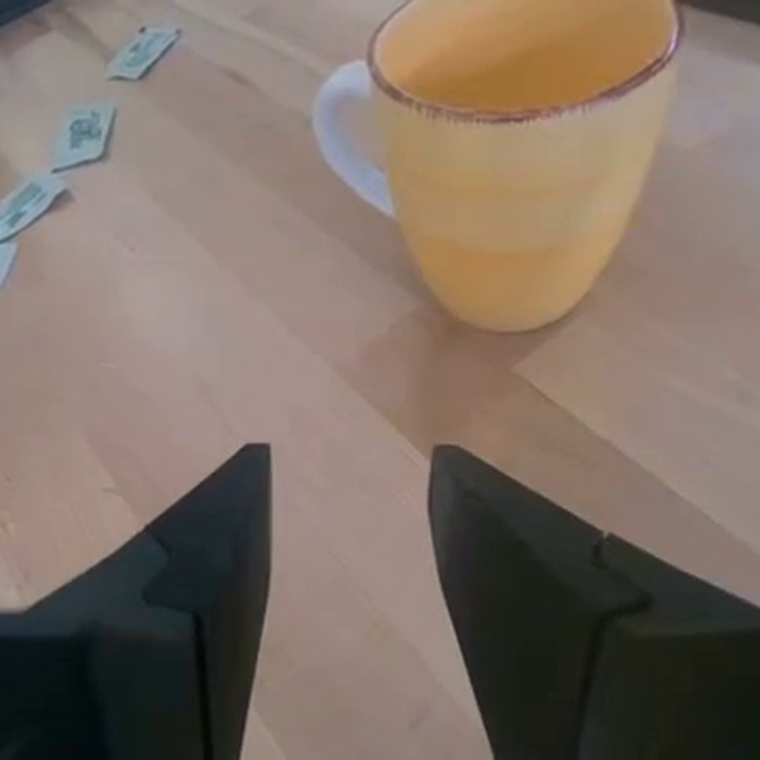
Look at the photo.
<question>fingertips to the orange mug near x=522, y=146, forward component along the tool axis only? Reply in plain English.</question>
<answer>Something like 9.7 cm.</answer>
<question>From the end effector's own viewpoint, up or down to point at the orange mug near x=522, y=146? Reply in plain English.</question>
<answer>Go up to aim at the orange mug near x=522, y=146.</answer>
<question>Which direction and how far sideways to align the fingertips with the orange mug near x=522, y=146? Reply in plain English.</question>
<answer>5.1 cm right or so.</answer>
